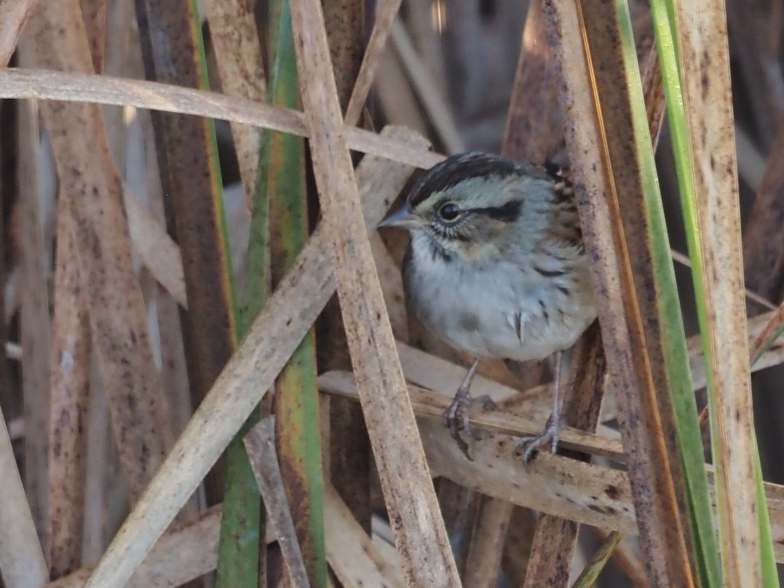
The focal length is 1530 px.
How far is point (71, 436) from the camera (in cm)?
31.8
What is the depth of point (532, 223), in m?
0.35
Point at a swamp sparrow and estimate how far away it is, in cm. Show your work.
Position in the image: (497, 269)
Opposite edges: (473, 152), (533, 454)
Span in pixels = √((533 - 473)² + (454 - 152)²) = 308 px
Actual span ≈ 7.0 cm
Distance = focal length × actual span / span in pixels = 1530 × 7.0 / 308 = 34.8 cm
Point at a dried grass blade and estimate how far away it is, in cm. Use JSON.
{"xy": [104, 244], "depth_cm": 30.6}
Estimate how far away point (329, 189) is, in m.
0.27
